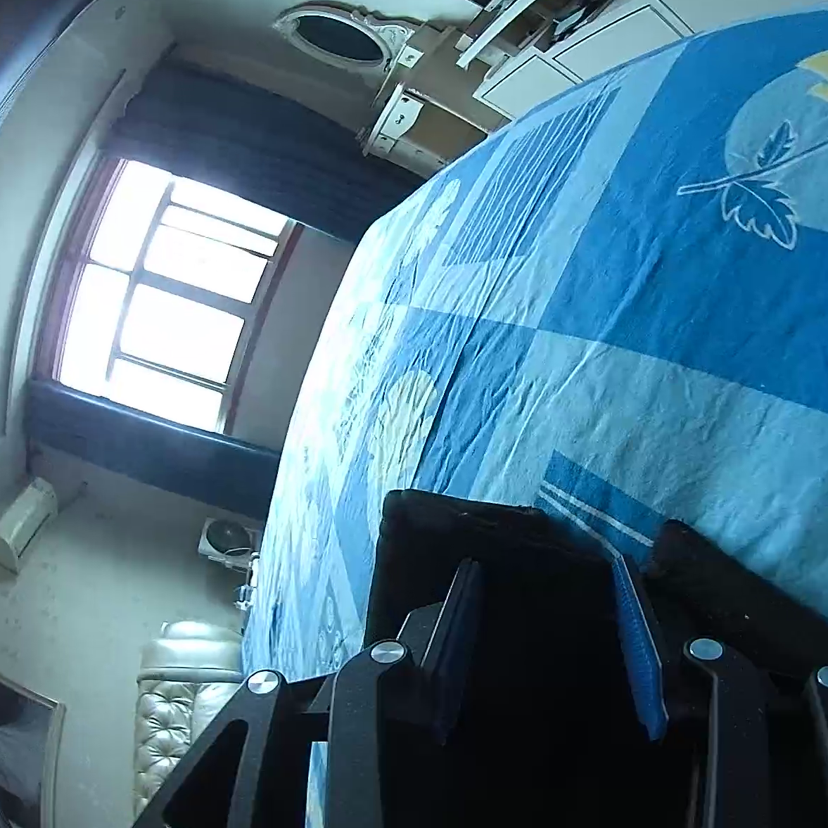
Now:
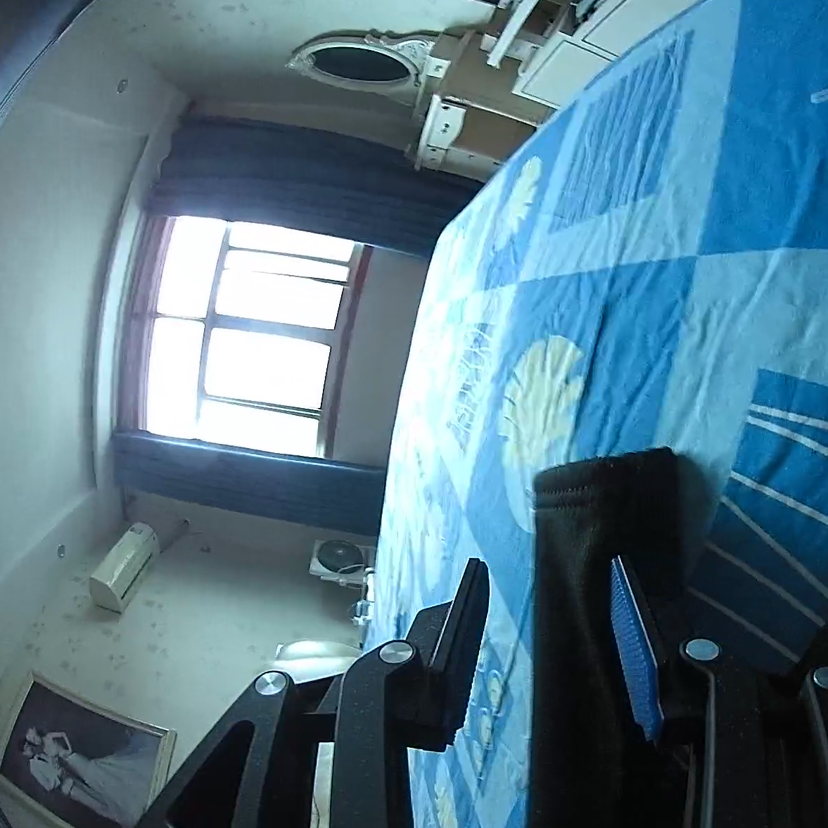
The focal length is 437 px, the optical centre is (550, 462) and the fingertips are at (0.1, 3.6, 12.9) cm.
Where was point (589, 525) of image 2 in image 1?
[421, 553]
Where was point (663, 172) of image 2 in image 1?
[539, 235]
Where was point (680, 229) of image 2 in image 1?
[532, 298]
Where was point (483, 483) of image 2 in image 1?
[351, 493]
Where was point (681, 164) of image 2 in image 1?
[553, 231]
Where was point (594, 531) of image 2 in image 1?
[424, 559]
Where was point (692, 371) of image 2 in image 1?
[507, 437]
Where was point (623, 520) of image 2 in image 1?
[446, 555]
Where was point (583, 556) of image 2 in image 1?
[413, 579]
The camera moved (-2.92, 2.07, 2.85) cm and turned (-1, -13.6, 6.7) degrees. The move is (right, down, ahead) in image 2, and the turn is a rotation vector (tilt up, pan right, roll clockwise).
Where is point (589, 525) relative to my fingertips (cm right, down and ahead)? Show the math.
In image 1: (421, 553)
Lens distortion: too large to triangulate
Estimated depth: about 15.6 cm
Right of the camera = (x - centre x) * depth / focal length = (589 - 550) * 15.6 / 437 = 1.4 cm
Down from the camera = (y - centre y) * depth / focal length = (525 - 462) * 15.6 / 437 = 2.2 cm
Offset = (right, down, depth) - fingertips = (1.4, 2.2, 15.6) - (0.1, 3.6, 12.9) = (1.3, -1.4, 2.7) cm
Would closing now pinch that exact spot? no
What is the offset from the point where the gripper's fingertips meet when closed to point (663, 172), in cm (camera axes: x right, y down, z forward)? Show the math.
In image 1: (539, 235)
Lens distortion: too large to triangulate
Estimated depth: about 18.5 cm
Right of the camera: about 5.9 cm
Down from the camera: about -15.1 cm
Offset = (right, down, depth) - fingertips = (5.9, -15.1, 18.5) - (0.1, 3.6, 12.9) = (5.8, -18.7, 5.6) cm
Would closing now pinch that exact spot? no
